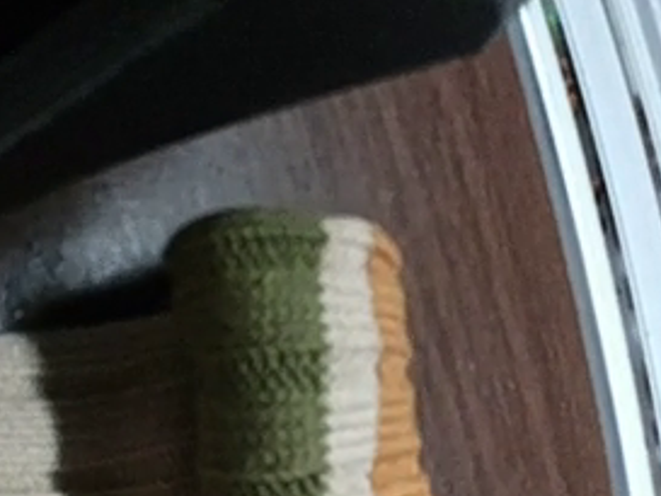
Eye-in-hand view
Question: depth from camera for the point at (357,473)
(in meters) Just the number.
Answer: 0.080

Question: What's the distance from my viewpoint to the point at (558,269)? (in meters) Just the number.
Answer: 0.168

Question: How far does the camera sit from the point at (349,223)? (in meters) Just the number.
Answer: 0.084

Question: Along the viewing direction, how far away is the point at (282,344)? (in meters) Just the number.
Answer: 0.079

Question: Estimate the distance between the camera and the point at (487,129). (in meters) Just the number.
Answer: 0.162

